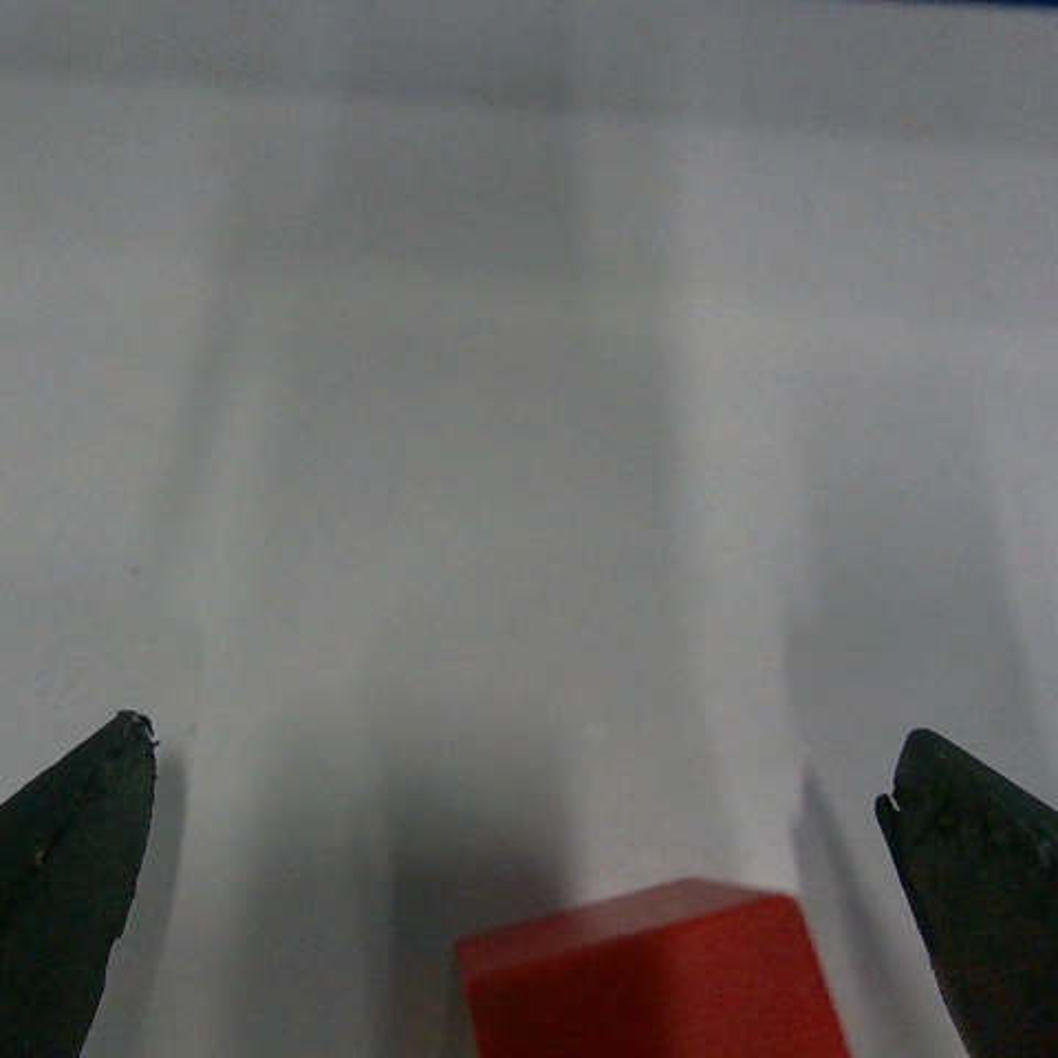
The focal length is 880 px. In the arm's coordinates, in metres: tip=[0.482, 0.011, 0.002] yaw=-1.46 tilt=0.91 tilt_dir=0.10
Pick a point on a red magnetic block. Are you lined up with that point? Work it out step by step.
Red magnetic block: pixel (655, 975)
Where the gripper would land if lowered straight down: (503, 772)
Gap right in the image ≈ 0.012 m
Gap up in the image ≈ -0.022 m
Image right, in the arm's axes = (cos(yaw), sin(yaw)) = (cos(-1.46), sin(-1.46)) = (0.111, -0.994)
Image up, in the arm's axes = (-sin(yaw), cos(yaw)) = (0.994, 0.111)
Move = gap right * image right + gap up * image up = 0.012 * (0.111, -0.994) + (-0.022) * (0.994, 0.111) = (-0.021, -0.014) m
New position = tip + move = (0.482, 0.011) + (-0.021, -0.014) = (0.461, -0.003) m
Distance to move = sqrt((-0.021)^2 + (-0.014)^2) = 0.025 m
Lined up (within 0.02 m)? 0.025 >= 0.02, so no
